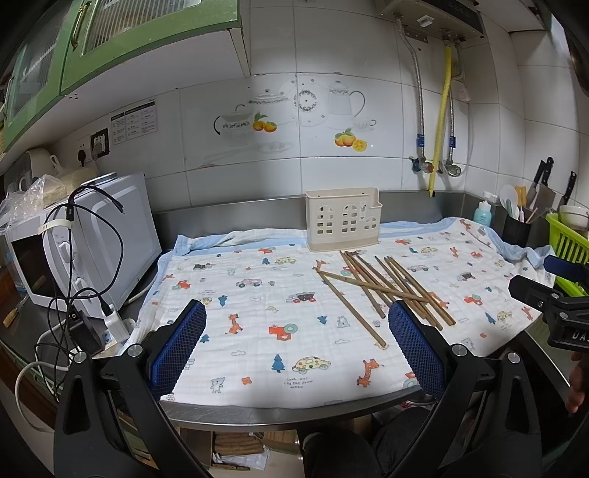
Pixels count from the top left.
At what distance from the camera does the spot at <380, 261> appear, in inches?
19 inches
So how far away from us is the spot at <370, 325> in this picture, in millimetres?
332 millimetres
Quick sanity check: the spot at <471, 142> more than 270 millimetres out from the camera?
Yes
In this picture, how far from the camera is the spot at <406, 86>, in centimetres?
53 centimetres
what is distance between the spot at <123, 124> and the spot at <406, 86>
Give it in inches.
35 inches
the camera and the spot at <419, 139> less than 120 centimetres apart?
Yes
